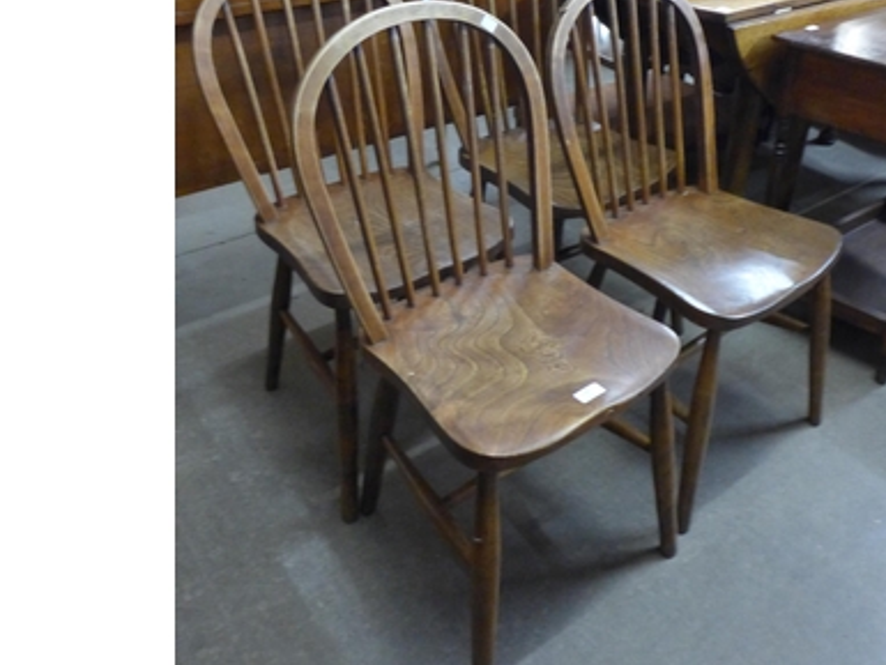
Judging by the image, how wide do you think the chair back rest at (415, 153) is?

around 0.39 m

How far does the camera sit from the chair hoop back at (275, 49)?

around 1.99 m

